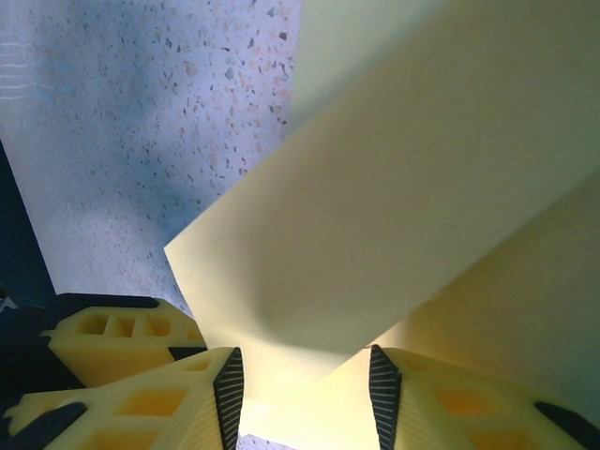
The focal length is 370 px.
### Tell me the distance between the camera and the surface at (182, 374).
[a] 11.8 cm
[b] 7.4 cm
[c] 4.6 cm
[b]

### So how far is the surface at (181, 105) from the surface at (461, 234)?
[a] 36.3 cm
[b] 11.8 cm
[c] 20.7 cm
[b]

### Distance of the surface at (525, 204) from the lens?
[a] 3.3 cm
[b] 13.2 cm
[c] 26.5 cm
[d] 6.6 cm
[d]

